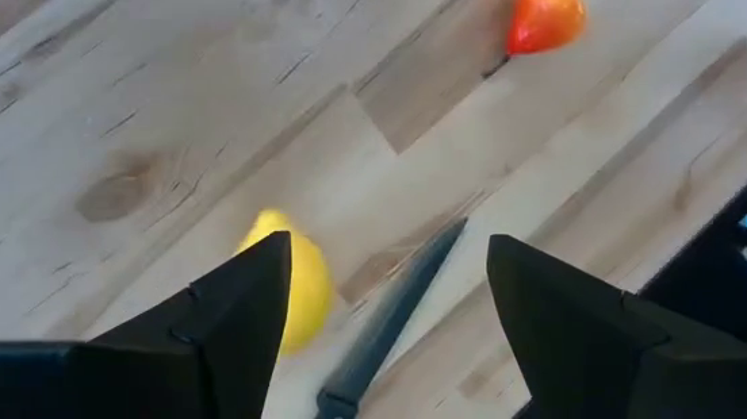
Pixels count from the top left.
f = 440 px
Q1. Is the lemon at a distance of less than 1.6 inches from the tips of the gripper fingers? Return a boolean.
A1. False

